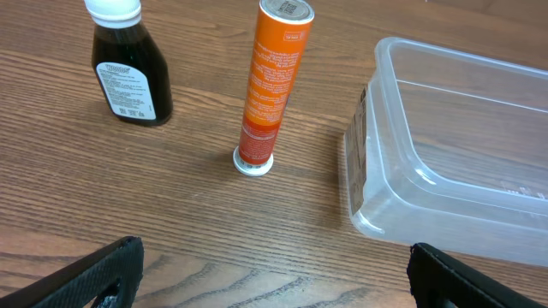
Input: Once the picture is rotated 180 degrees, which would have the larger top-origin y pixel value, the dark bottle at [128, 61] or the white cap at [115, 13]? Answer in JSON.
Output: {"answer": "the white cap"}
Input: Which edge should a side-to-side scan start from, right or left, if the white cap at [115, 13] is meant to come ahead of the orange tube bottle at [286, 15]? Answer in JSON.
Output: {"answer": "left"}
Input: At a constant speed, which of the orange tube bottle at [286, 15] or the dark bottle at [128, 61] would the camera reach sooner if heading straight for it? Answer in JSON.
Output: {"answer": "the orange tube bottle"}
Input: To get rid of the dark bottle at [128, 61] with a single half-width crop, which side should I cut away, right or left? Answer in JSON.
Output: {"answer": "left"}
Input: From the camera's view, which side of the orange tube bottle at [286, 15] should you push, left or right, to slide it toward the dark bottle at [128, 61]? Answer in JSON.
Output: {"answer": "right"}
